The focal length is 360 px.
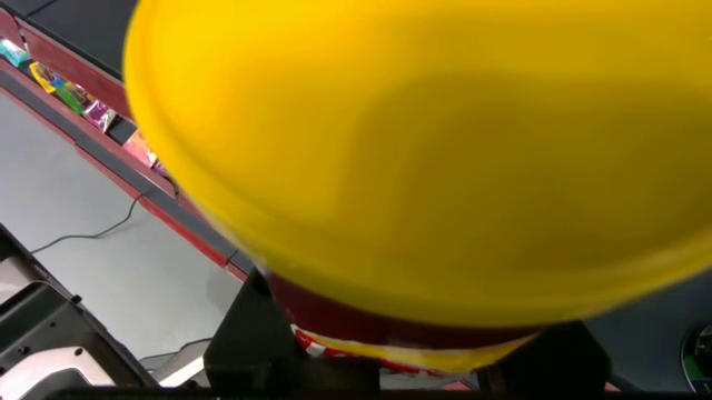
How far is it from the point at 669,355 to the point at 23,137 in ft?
6.871

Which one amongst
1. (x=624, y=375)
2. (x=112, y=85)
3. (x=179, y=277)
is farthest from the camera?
(x=179, y=277)

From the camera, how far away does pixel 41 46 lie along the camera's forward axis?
455mm

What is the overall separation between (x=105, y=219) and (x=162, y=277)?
34.4cm

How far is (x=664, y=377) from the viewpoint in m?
0.233

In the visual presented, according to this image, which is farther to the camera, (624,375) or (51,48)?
(51,48)

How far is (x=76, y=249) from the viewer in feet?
4.439

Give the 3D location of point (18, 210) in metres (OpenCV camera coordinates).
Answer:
(-1.305, 0.027, 1.409)

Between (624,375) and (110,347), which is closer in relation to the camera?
(624,375)

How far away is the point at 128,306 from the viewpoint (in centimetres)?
125.9

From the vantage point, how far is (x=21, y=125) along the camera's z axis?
1.554 metres

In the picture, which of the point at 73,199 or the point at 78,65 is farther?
the point at 73,199

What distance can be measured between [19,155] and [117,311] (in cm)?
84.5

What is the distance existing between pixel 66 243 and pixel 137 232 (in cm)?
28.2

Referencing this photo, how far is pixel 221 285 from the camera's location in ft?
4.083

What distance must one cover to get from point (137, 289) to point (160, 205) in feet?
1.008

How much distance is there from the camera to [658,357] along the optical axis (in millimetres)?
239

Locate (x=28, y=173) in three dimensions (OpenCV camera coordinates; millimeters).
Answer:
(-1317, -120, 1464)

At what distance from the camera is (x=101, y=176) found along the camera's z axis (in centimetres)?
143.5

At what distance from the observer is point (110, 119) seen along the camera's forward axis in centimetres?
90.9

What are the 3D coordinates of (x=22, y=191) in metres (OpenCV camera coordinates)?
(-1.314, -0.048, 1.437)

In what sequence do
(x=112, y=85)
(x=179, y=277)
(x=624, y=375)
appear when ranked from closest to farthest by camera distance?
1. (x=624, y=375)
2. (x=112, y=85)
3. (x=179, y=277)

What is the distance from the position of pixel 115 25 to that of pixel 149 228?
1.069 m
